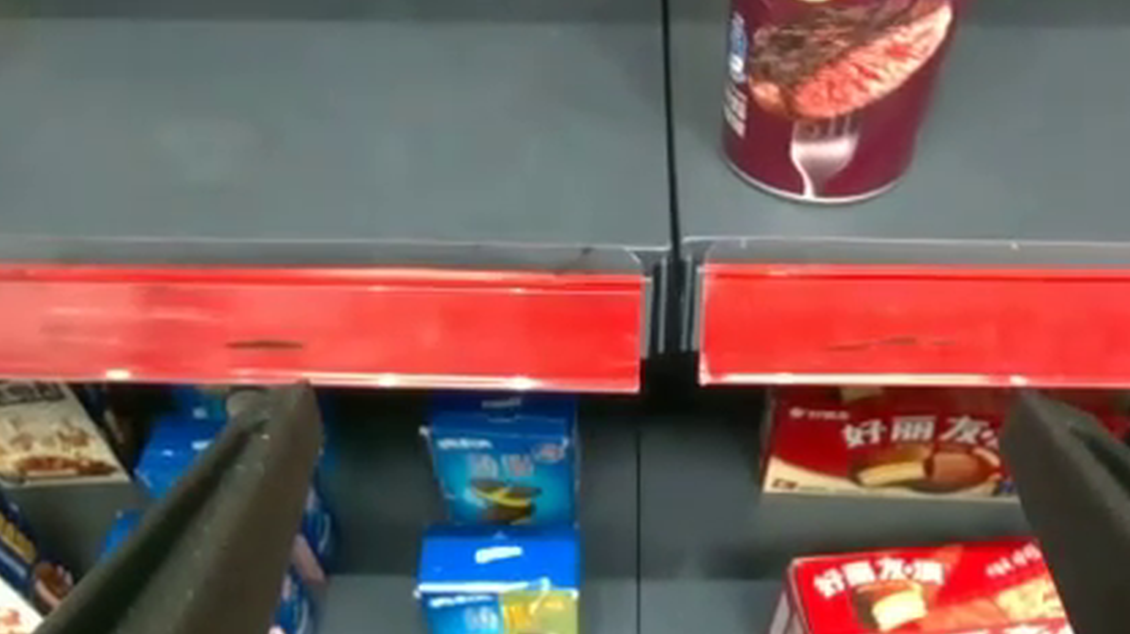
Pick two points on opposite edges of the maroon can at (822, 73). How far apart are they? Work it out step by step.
Physical size ≈ 6.2 cm
Edge pixels: (729, 69), (935, 80)
Size in the image = sqrt((935 - 729)^2 + (80 - 69)^2) = 206 px
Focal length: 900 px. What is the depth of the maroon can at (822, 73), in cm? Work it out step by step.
Depth = focal length * physical size / size in the image = 900 * 6.2 / 206 = 27.1 cm
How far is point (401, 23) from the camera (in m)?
0.380
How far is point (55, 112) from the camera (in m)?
0.347
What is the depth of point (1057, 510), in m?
0.113
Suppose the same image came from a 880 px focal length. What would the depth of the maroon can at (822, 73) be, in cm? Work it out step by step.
Depth = focal length * physical size / size in the image = 880 * 6.2 / 206 = 26.5 cm
